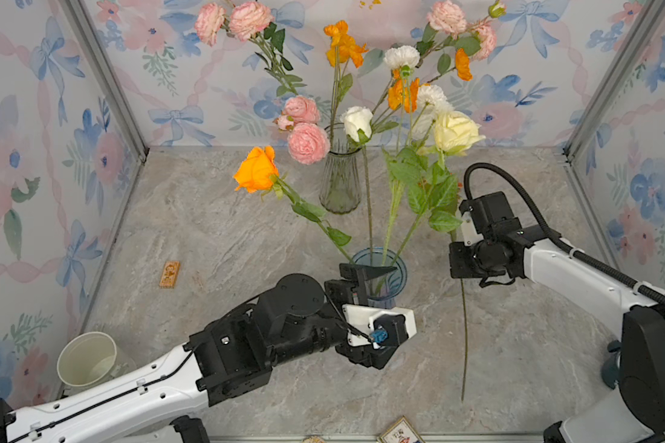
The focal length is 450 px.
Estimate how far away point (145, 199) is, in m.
1.132
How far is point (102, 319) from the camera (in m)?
0.929
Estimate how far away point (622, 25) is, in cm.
98.9
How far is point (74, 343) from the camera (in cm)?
79.1
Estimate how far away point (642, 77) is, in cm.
100.7
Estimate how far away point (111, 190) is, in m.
1.134
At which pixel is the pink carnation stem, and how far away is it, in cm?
(308, 142), 77.6 cm
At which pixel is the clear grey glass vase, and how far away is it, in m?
(340, 184), 1.027 m
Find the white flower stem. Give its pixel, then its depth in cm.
(422, 103), 76.9 cm
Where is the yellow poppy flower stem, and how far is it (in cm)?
(342, 49), 86.3 cm
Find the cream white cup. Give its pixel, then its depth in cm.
(87, 353), 79.2 cm
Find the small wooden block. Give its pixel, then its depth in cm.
(170, 269), 98.8 cm
